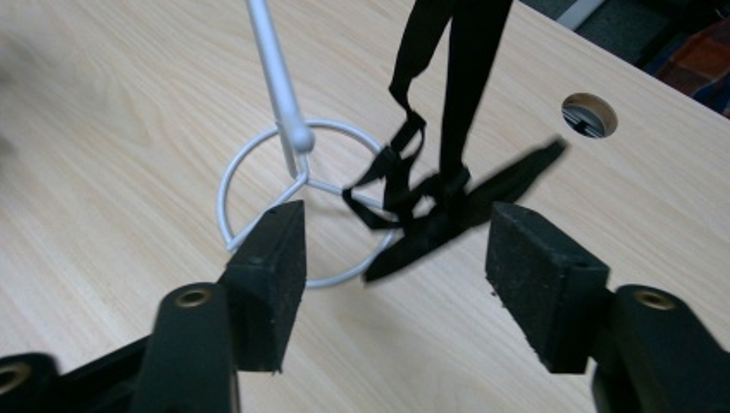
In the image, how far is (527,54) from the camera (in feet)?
1.177

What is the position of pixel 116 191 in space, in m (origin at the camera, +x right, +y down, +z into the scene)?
(-0.188, -0.011, 0.281)

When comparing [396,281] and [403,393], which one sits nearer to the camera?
[403,393]

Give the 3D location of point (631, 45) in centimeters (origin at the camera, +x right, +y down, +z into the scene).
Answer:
(85.9, -51.8, 119.6)

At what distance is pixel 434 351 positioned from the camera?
24.4 centimetres

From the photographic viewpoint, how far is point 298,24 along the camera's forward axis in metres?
0.359

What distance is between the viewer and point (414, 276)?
265 millimetres

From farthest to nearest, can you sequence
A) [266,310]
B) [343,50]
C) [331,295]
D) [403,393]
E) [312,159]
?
1. [343,50]
2. [312,159]
3. [331,295]
4. [403,393]
5. [266,310]

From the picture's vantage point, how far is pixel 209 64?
1.096 ft

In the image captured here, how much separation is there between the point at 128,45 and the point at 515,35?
367mm

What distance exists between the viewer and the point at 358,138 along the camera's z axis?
0.310m

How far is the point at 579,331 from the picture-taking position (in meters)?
0.071

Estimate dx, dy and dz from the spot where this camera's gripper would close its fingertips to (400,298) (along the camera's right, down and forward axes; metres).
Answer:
(0.016, 0.057, 0.145)

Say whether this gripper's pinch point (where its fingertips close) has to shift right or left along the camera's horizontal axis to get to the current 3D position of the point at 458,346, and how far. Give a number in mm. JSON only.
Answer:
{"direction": "right", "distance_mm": 54}

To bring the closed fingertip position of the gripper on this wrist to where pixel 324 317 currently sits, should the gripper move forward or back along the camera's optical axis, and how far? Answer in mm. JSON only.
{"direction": "forward", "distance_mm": 138}

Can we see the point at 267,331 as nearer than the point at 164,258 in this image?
Yes

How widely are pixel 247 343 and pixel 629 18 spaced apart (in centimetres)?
162.4

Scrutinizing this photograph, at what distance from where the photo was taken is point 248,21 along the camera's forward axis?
0.357 m

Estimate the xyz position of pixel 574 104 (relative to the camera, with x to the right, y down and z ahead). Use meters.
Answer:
(0.198, -0.096, 0.351)

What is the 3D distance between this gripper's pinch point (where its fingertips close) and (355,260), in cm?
15.9

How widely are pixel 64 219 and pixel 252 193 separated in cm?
13.5

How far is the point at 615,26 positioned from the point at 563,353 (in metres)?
1.534

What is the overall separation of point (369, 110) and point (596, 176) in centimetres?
19.6

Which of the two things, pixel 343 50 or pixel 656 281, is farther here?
pixel 343 50

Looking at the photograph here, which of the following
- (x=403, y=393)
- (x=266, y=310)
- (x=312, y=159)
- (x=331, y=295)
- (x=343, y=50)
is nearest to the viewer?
(x=266, y=310)

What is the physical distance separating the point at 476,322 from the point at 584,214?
0.416 ft

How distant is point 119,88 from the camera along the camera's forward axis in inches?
12.58
